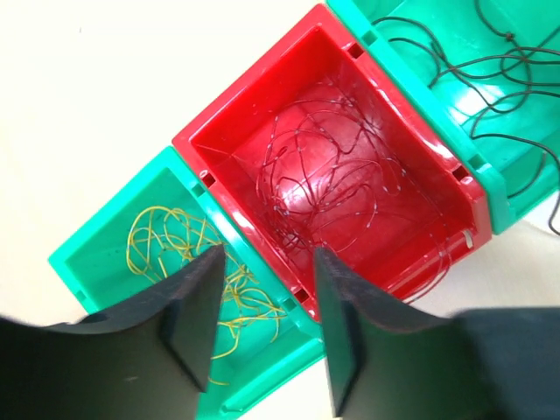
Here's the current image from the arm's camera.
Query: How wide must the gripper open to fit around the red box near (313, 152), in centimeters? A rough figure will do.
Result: about 12 centimeters
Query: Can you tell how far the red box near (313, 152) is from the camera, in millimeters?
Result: about 269 millimeters
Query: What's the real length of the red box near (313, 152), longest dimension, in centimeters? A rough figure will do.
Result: about 18 centimeters
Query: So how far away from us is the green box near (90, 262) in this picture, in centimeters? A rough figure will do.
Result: about 25 centimeters
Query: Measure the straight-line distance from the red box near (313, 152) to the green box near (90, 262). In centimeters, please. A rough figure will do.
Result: about 18 centimeters
